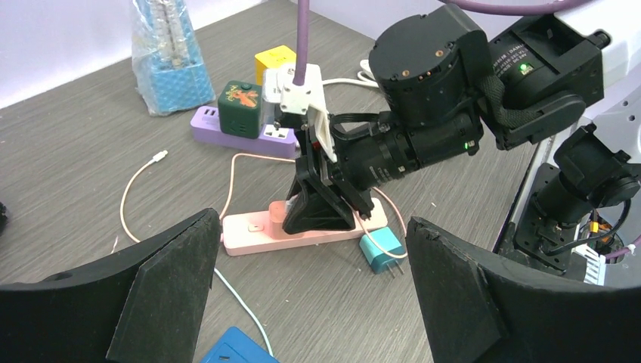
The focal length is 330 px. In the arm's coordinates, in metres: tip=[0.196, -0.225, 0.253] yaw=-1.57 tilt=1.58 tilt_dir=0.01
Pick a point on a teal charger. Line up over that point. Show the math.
Teal charger: pixel (376, 253)
Going straight down, the gripper lands at: (293, 355)
Offset right in the image ≈ 0.092 m
Offset up in the image ≈ 0.106 m
Image right, in the arm's axes = (cos(yaw), sin(yaw)) = (cos(-1.57), sin(-1.57)) = (0.001, -1.000)
Image up, in the arm's axes = (-sin(yaw), cos(yaw)) = (1.000, 0.001)
Move = offset right * image right + offset up * image up = 0.092 * (0.001, -1.000) + 0.106 * (1.000, 0.001) = (0.106, -0.092) m
Target = tip + move = (0.196, -0.225) + (0.106, -0.092) = (0.302, -0.317) m
Distance to move = sqrt(0.106^2 + (-0.092)^2) = 0.140 m
Lined up to begin with (within 0.02 m)? 0.140 >= 0.02, so no
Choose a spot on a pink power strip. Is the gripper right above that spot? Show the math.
Pink power strip: pixel (250, 228)
Going straight down, the gripper lands at: (293, 355)
Offset right in the image ≈ -0.059 m
Offset up in the image ≈ 0.128 m
Image right, in the arm's axes = (cos(yaw), sin(yaw)) = (cos(-1.57), sin(-1.57)) = (0.001, -1.000)
Image up, in the arm's axes = (-sin(yaw), cos(yaw)) = (1.000, 0.001)
Move = offset right * image right + offset up * image up = -0.059 * (0.001, -1.000) + 0.128 * (1.000, 0.001) = (0.128, 0.059) m
Target = tip + move = (0.196, -0.225) + (0.128, 0.059) = (0.324, -0.166) m
Distance to move = sqrt(0.128^2 + 0.059^2) = 0.141 m
Lined up (within 0.02 m)? 0.141 >= 0.02, so no
